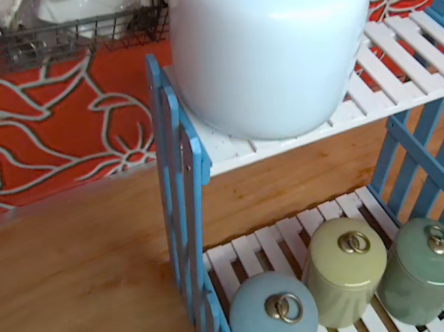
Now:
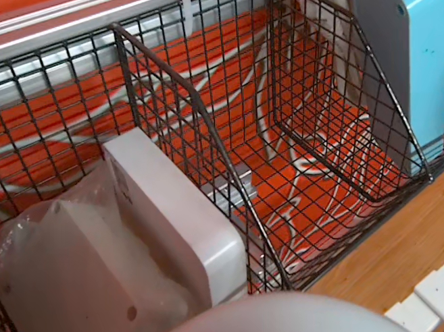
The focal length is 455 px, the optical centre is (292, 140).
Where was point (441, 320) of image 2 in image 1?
[371, 42]
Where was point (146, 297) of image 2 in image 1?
out of view
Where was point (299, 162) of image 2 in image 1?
hidden
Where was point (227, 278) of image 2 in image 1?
out of view
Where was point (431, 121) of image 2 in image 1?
out of view
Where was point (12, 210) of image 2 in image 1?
out of view
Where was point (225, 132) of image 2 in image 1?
out of view
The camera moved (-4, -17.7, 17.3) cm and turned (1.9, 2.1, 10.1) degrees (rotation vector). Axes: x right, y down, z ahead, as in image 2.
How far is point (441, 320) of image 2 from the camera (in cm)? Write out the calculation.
In image 1: (371, 42)
Lens distortion: small, but non-square pixels can throw off triangulation
Depth by eye: about 25.6 cm
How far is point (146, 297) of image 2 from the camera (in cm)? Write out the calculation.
In image 1: out of view, so can't triangulate
Depth by eye: about 20.5 cm
